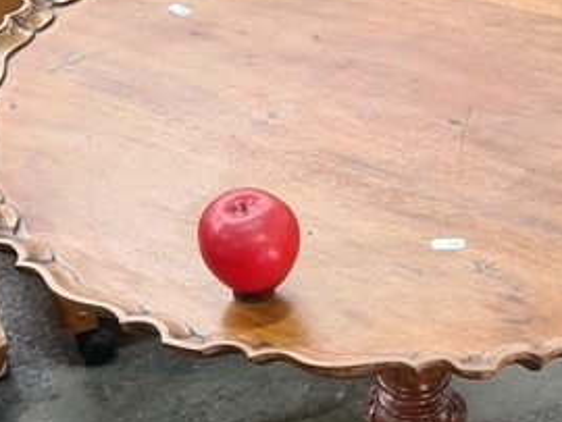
### Given the round table top located at (421, 123) and the red apple ornament located at (248, 242), return the one farther from the camera. Format: JSON
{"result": "round table top"}

### In this image, is the red apple ornament located at (248, 242) narrower than 0.12 meters? Format: JSON
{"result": true}

